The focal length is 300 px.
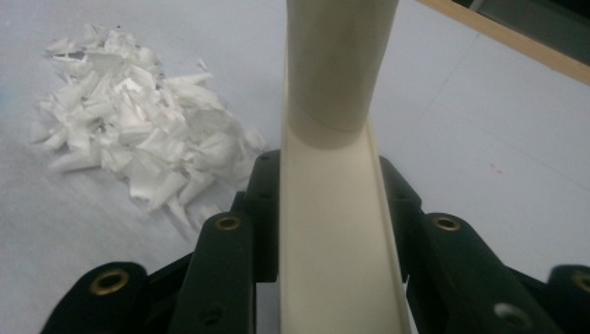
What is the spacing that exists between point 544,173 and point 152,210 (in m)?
0.267

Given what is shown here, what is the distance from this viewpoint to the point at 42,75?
19.4 centimetres

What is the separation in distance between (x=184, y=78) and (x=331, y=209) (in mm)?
176

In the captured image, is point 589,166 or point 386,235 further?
point 589,166

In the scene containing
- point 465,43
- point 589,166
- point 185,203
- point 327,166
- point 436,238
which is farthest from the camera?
point 465,43

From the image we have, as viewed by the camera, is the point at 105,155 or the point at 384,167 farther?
the point at 105,155

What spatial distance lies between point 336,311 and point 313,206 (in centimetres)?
2.6

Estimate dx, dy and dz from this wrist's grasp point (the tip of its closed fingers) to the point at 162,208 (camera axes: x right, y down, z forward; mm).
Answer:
(-78, 15, 46)

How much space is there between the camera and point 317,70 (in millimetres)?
78

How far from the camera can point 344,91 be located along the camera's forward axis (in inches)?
3.22

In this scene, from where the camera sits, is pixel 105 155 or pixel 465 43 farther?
pixel 465 43

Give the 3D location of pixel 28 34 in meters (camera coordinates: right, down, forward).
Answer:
(-0.189, -0.094, 0.214)

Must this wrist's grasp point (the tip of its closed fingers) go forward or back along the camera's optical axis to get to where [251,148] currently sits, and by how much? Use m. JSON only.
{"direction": "forward", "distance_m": 0.077}

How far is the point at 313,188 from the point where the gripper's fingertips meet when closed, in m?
0.029

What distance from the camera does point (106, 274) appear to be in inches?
2.34

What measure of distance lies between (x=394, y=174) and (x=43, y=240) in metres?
0.159

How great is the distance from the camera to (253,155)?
0.614 ft

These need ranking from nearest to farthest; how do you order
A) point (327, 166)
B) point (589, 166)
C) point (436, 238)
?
1. point (436, 238)
2. point (327, 166)
3. point (589, 166)

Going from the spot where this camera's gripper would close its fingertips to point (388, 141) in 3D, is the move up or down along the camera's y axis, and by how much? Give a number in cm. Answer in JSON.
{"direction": "up", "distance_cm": 2.5}

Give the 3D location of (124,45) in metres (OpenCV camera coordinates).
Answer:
(-0.122, -0.087, 0.216)

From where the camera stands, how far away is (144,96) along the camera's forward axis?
0.632ft

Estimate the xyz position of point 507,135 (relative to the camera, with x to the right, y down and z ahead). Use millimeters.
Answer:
(169, -25, 238)

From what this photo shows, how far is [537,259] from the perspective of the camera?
0.179m

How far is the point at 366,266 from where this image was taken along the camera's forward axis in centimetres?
7.1

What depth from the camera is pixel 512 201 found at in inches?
7.94

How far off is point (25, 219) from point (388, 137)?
0.702 ft

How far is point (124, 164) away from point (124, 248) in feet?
0.157
